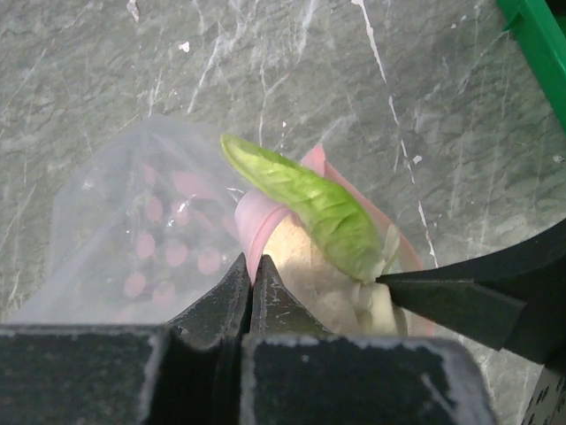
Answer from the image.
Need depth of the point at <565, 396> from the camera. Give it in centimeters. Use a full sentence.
The estimated depth of the point at <565, 396> from the camera is 12.3 centimeters.
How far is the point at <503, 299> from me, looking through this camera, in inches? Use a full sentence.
The point at <503, 299> is at a depth of 5.4 inches.
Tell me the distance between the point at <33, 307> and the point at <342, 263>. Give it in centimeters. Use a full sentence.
The distance of the point at <33, 307> from the point at <342, 263> is about 41.9 centimeters.
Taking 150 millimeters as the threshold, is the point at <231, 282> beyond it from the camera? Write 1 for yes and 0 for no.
0
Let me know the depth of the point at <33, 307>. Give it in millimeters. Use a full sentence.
The point at <33, 307> is at a depth of 427 millimeters.
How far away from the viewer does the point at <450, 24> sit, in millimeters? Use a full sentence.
Measured from the camera, the point at <450, 24> is 343 millimeters away.
